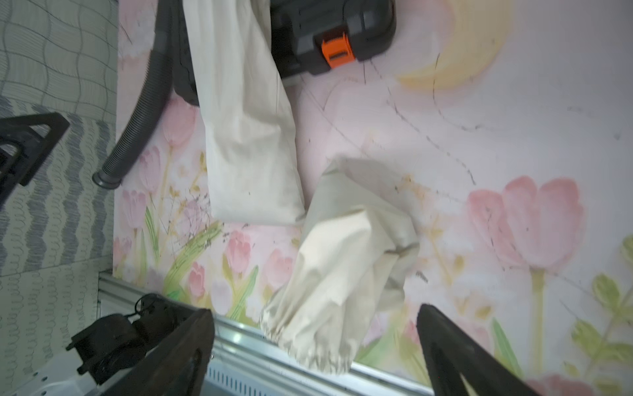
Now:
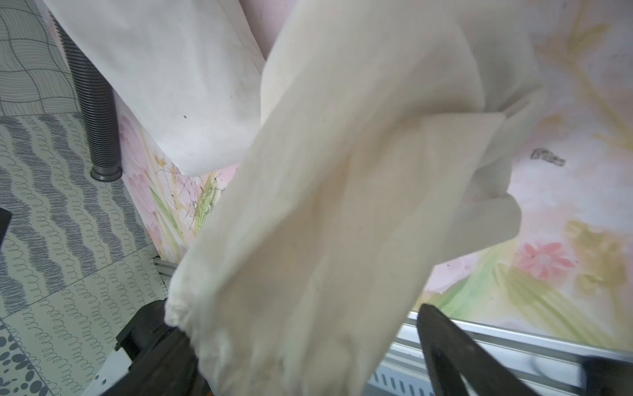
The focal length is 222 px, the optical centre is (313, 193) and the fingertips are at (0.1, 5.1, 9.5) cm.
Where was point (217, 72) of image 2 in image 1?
[277, 179]
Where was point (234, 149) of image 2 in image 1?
[267, 219]
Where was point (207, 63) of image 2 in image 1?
[274, 174]
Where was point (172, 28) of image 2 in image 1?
[263, 152]
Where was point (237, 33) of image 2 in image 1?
[292, 163]
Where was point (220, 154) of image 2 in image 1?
[256, 218]
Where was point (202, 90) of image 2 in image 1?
[266, 185]
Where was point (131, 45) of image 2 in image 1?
[239, 153]
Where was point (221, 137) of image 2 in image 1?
[263, 210]
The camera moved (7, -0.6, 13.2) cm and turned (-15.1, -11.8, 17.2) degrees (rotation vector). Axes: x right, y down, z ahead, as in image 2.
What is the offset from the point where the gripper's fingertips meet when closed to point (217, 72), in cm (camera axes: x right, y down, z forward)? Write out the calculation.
Same point in image 1: (277, 179)
Lens distortion: small
With the camera's turn undone = (277, 179) rotated by (15.1, 11.8, -17.2) degrees = (310, 124)
Disparity in x = 310 - 217 = 93 px
Pixels from centre = 310 - 313 = -3 px
Depth = (focal length × move right - pixels from centre × move ahead) / disparity = (222 × 7 - (-3) × 13.2) / 93 = (1554 - (-39.6)) / 93 = 1593.6 / 93 = 17.1 cm
Right of the camera ≈ -7.5 cm
Down from the camera ≈ -8.7 cm
From the fingertips = (right, down, depth) - fingertips = (-7.5, -8.7, 17.1) - (0.1, 5.1, 9.5) = (-7.6, -13.8, 7.6) cm
If I closed now, would that point be between the fingertips? no
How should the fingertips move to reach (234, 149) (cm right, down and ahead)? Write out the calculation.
Same point in image 1: (267, 219)
Lens distortion: small
With the camera's turn undone = (267, 219) rotated by (15.1, 11.8, -17.2) degrees = (314, 166)
Disparity in x = 314 - 234 = 80 px
Pixels from centre = 314 - 313 = 1 px
Depth = (focal length × move right - pixels from centre × move ahead) / disparity = (222 × 7 - 1 × 13.2) / 80 = (1554 - 13.2) / 80 = 1540.8 / 80 = 19.3 cm
Right of the camera ≈ -6.9 cm
Down from the camera ≈ -3.6 cm
From the fingertips = (right, down, depth) - fingertips = (-6.9, -3.6, 19.3) - (0.1, 5.1, 9.5) = (-7.0, -8.7, 9.8) cm
If I closed now, would that point be between the fingertips? no
